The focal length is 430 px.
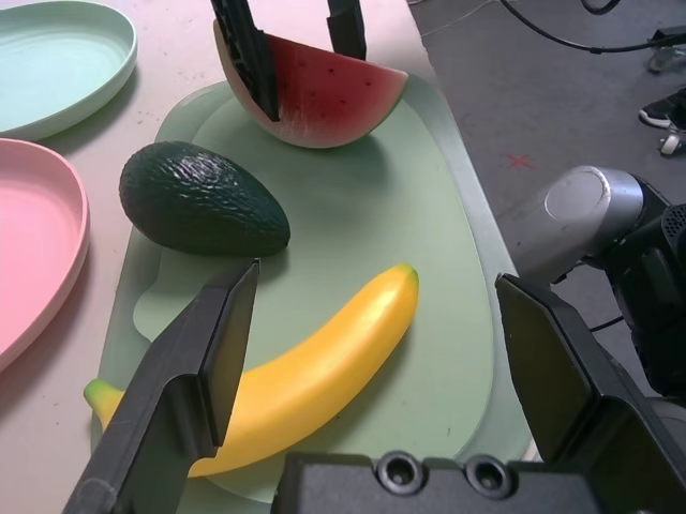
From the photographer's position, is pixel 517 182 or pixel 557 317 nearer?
pixel 557 317

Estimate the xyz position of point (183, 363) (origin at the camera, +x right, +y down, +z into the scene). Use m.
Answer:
(-0.030, 0.020, 0.080)

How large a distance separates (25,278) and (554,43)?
191.8 cm

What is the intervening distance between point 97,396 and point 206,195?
0.342 ft

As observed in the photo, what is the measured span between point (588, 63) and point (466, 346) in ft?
5.722

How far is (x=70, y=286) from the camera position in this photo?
0.220 metres

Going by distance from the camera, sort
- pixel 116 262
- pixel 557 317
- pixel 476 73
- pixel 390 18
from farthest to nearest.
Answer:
pixel 476 73
pixel 390 18
pixel 116 262
pixel 557 317

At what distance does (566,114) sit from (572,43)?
43.5cm

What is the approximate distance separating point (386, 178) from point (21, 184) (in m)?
0.243

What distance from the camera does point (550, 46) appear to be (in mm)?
1621

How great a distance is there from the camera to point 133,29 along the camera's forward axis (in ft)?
1.171

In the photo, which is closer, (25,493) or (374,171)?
(25,493)

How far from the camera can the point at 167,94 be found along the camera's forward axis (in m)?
0.345

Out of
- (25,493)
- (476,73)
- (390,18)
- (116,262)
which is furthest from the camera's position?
(476,73)

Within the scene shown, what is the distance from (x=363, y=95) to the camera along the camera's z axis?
10.09 inches

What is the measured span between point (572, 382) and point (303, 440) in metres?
0.134

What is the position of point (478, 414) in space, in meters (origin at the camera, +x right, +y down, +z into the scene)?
(0.062, 0.072, 0.194)

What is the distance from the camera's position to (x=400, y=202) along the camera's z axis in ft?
0.885

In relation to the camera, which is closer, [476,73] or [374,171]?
[374,171]

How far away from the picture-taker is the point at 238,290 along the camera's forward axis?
0.341 ft

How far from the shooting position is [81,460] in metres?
0.188

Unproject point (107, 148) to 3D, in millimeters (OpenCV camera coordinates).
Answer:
(-173, -82, 308)

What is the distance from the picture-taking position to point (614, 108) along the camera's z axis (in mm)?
1389
